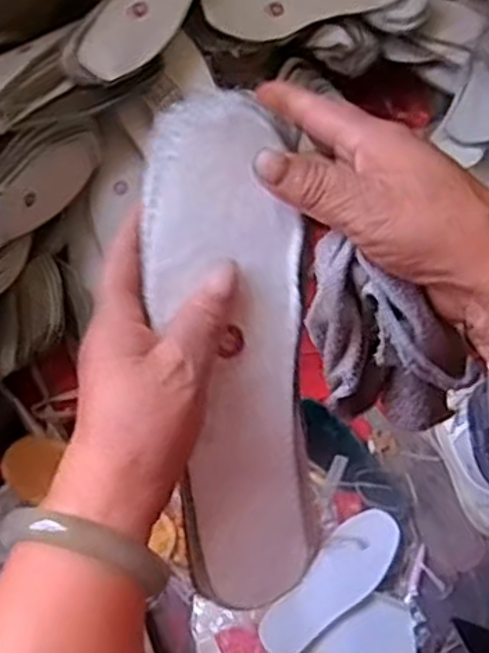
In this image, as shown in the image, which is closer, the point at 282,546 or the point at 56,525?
the point at 56,525

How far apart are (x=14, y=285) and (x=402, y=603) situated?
0.516m

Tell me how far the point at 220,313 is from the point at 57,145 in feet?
1.788

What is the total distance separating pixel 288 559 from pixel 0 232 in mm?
494

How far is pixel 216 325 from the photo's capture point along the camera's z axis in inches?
13.82

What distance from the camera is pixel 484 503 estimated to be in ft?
2.560

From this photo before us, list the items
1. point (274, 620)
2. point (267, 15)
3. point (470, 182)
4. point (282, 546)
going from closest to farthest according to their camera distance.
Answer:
1. point (470, 182)
2. point (282, 546)
3. point (274, 620)
4. point (267, 15)

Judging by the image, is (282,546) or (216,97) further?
(282,546)

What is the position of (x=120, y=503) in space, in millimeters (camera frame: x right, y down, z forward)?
(-52, 74, 328)

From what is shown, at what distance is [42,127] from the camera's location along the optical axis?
812mm

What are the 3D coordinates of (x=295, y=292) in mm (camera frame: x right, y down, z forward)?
(23, -15, 372)

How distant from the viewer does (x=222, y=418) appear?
37.5cm

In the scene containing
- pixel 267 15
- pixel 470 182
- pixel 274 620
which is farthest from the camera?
pixel 267 15

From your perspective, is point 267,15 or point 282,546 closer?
point 282,546

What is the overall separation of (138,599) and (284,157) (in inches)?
7.61

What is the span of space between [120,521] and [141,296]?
101 millimetres

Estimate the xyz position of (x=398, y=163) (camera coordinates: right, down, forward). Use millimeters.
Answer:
(63, -67, 335)

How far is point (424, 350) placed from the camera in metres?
0.352

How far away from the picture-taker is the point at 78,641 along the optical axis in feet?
0.992

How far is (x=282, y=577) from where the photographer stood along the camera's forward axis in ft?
1.290

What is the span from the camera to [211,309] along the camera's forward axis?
1.156 feet

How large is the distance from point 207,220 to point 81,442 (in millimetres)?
112

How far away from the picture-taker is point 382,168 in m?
0.339
